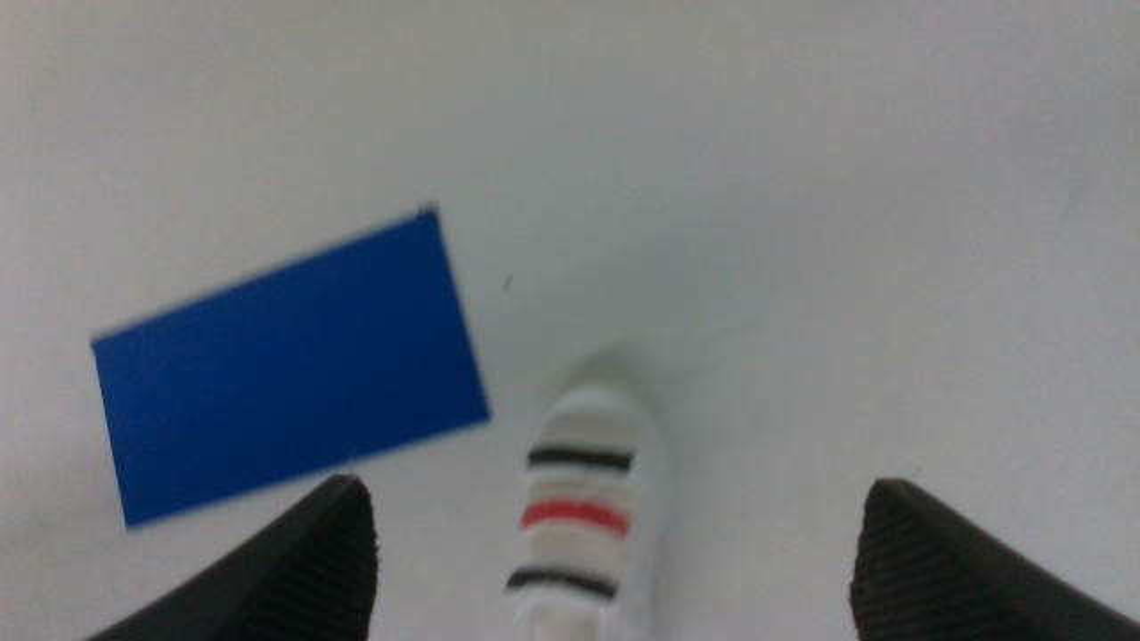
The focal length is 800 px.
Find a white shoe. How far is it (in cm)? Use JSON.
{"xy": [588, 508], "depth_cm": 27.5}
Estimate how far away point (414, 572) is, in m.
0.343
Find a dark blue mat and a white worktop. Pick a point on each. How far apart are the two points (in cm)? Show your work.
Dark blue mat: at (285, 364), depth ≈ 37.4 cm
White worktop: at (855, 212), depth ≈ 29.4 cm
Difference across the image ≈ 24.3 cm
Depth difference = 37.4 − 29.4 = 8.0 cm
Total distance = √(difference across the image² + depth difference²) = √(24.3² + 8.0²) = 25.6 cm
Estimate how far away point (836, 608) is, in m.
0.287
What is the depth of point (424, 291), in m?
0.352
